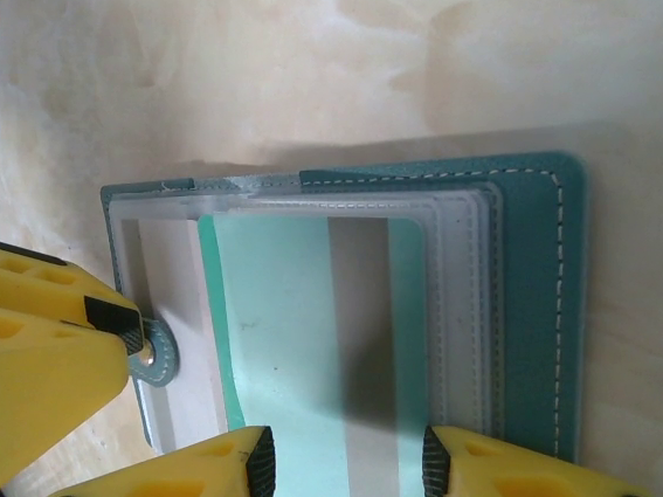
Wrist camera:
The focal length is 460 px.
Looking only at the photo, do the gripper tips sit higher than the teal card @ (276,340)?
no

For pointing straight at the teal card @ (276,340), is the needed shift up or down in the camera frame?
up

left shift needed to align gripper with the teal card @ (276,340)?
yes

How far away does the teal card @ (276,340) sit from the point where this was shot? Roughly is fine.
110 millimeters

